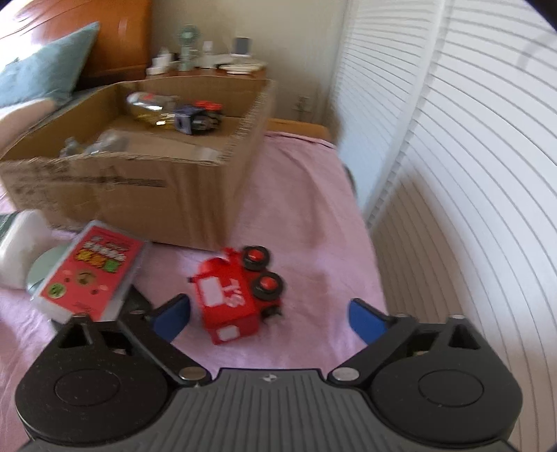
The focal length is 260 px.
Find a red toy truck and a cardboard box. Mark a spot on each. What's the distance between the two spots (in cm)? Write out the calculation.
Red toy truck: at (236, 292), depth ≈ 12.3 cm
Cardboard box: at (174, 188), depth ≈ 14.0 cm
Gap in the image plane ≈ 6.7 cm
Depth gap = 14.0 - 12.3 = 1.7 cm
Distance = √(gap in the image plane² + depth gap²) = √(6.7² + 1.7²) = 6.9 cm
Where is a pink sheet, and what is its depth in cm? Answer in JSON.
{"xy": [298, 211], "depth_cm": 22.5}
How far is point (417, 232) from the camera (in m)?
0.396
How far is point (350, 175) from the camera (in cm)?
84.7
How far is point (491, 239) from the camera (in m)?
0.226
